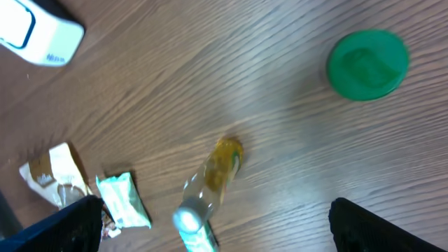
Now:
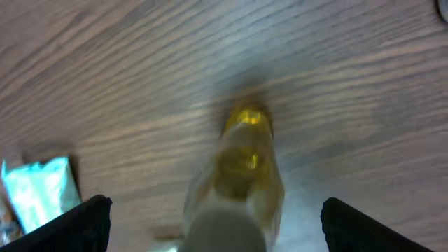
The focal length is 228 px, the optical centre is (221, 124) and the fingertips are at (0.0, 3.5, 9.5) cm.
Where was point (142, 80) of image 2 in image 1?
[166, 125]
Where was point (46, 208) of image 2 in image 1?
[122, 202]
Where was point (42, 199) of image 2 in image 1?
[119, 196]
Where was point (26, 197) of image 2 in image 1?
[111, 197]
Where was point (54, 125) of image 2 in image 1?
[120, 153]
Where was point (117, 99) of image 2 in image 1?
[153, 136]
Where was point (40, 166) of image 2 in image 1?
[116, 178]
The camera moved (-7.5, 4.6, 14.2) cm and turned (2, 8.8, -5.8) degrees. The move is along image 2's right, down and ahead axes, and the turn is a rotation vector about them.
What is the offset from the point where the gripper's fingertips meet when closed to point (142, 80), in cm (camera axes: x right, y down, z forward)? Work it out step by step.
In image 1: (166, 125)
Lens distortion: small
Corrected for the turn = (166, 125) rotated by (-2, -8.8, 5.8) degrees = (127, 126)
Shift in y = 126 - 80 = 46 px
Pixels from centre = 126 - 124 = 2 px
Depth = (focal length * move down - pixels from centre * move ahead) / shift = (228 * 4.6 - 2 * 14.2) / 46 = (1048.8 - 28.4) / 46 = 1020.4 / 46 = 22.2 cm
Right of the camera = (x - centre x) * depth / focal length = (142 - 221) * 22.2 / 228 = -7.7 cm
Down from the camera = (y - centre y) * depth / focal length = (80 - 124) * 22.2 / 228 = -4.3 cm
Offset = (right, down, depth) - fingertips = (-7.7, -4.3, 22.2) - (0.0, 3.5, 9.5) = (-7.7, -7.8, 12.7) cm
Between the fingers? no
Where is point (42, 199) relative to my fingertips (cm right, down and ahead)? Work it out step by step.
In image 1: (119, 196)
Lens distortion: small
Corrected for the turn = (119, 196) rotated by (-2, -8.8, 5.8) degrees = (64, 198)
Shift in x = 64 - 42 = 22 px
Pixels from centre = 64 - 221 = -157 px
Depth = (focal length * move right - pixels from centre * move ahead) / shift = (228 * (-7.5) - (-157) * 14.2) / 22 = (-1710 - (-2229.4)) / 22 = 519.4 / 22 = 23.6 cm
Right of the camera ≈ -18.9 cm
Down from the camera ≈ 7.8 cm
Offset = (right, down, depth) - fingertips = (-18.9, 7.8, 23.6) - (0.0, 3.5, 9.5) = (-18.9, 4.3, 14.1) cm
Between the fingers? no
